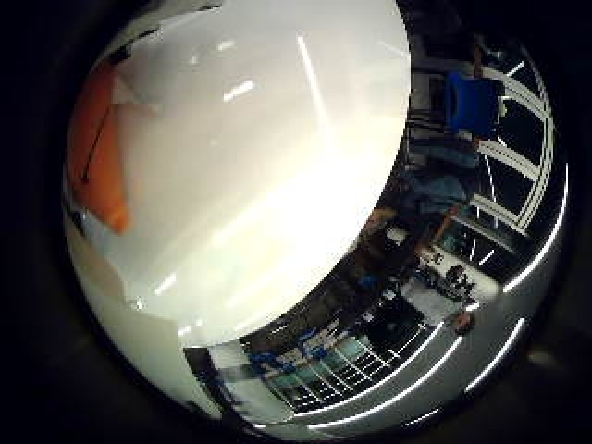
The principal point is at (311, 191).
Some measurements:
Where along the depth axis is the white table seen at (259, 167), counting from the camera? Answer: 104 millimetres.
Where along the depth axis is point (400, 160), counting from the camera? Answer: 1801 millimetres.
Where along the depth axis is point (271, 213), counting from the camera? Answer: 125 millimetres.
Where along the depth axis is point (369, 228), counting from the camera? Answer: 1034 millimetres.
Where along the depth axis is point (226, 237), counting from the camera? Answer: 107 millimetres.
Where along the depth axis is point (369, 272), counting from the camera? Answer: 1143 millimetres.
